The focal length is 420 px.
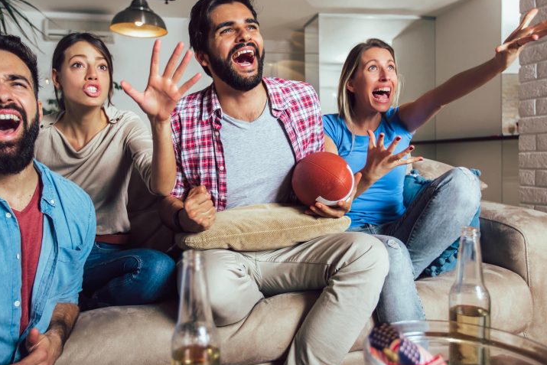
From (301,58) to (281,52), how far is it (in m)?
0.37

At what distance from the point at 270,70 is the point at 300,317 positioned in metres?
6.22

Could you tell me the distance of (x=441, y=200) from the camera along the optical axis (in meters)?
1.66

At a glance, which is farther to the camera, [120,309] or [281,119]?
[281,119]

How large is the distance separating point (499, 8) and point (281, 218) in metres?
4.93

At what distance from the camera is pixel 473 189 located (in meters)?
1.69

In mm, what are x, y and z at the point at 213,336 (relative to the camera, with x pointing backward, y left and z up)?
(-625, 91, -227)

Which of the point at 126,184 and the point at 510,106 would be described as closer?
the point at 126,184

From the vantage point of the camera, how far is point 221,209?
168 centimetres

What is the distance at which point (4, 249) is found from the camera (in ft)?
3.41

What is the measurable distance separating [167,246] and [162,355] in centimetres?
55

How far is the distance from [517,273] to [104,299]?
62.7 inches

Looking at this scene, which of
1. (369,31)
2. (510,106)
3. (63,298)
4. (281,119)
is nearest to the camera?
(63,298)

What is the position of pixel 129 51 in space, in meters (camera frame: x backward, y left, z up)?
(-5.86, 2.08, 1.89)

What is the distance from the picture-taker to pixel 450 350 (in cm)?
80

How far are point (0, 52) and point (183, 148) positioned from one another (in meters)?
0.72

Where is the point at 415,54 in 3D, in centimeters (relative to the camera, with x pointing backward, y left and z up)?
(-622, -200, 184)

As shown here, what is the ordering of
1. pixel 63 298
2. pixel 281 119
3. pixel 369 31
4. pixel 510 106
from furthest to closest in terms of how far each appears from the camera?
pixel 369 31
pixel 510 106
pixel 281 119
pixel 63 298

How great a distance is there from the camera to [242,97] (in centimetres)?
176

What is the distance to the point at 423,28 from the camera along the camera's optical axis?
623 cm

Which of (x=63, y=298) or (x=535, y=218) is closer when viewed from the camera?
(x=63, y=298)

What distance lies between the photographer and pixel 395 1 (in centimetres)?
556

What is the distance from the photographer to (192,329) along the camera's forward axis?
61cm
